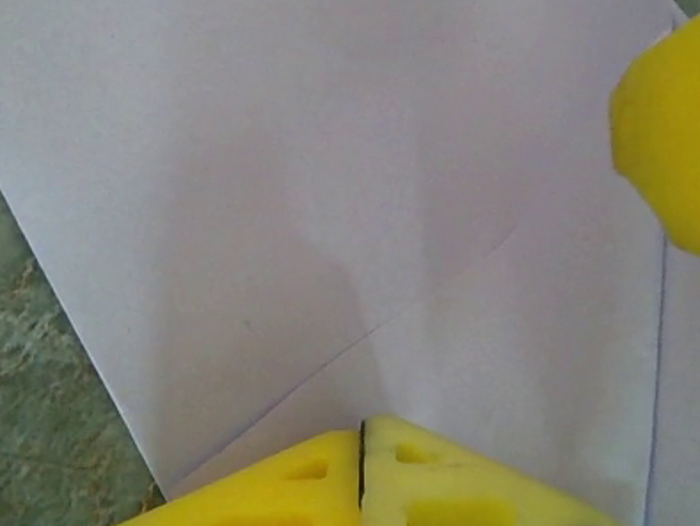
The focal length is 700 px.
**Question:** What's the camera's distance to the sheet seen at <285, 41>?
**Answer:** 0.096 m

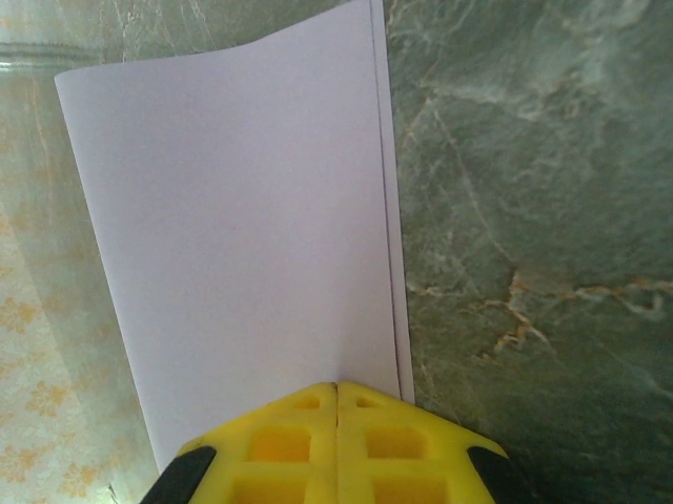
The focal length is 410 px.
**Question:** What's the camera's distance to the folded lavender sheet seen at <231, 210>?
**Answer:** 0.094 m

